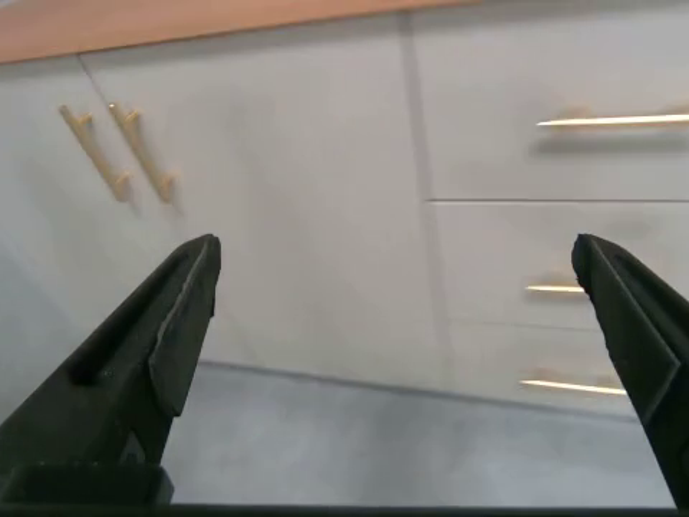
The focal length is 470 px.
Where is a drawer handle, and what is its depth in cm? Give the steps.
Location: (78, 122)
Opposite edges: (77, 117), (127, 194)
Apparent span = √((127 - 77)² + (194 - 117)²) = 92 px
Actual span ≈ 12.5 cm
Distance = focal length × actual span / apparent span = 470 × 12.5 / 92 = 63.9 cm
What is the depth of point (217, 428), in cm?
101.6
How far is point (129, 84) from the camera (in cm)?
56.7
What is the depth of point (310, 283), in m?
0.744
